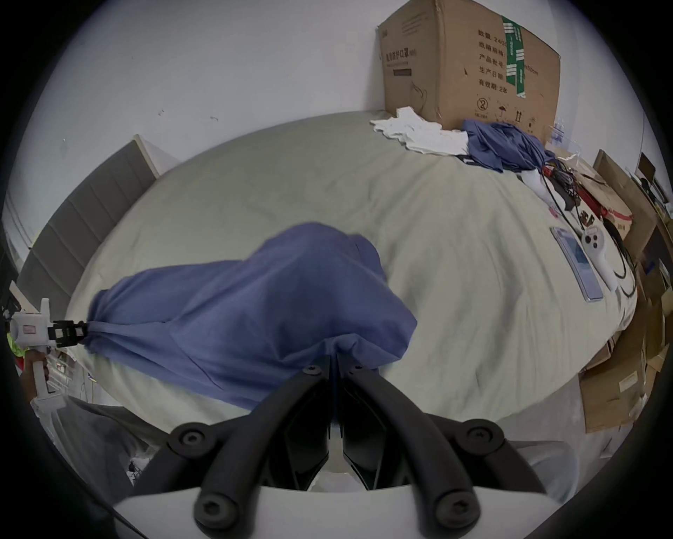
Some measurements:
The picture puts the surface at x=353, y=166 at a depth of 14.2 in.
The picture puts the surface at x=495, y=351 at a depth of 5.2 in.
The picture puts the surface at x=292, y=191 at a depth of 12.9 in.
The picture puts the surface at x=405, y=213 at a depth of 10.0 in.
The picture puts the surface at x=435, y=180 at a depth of 11.8 in.
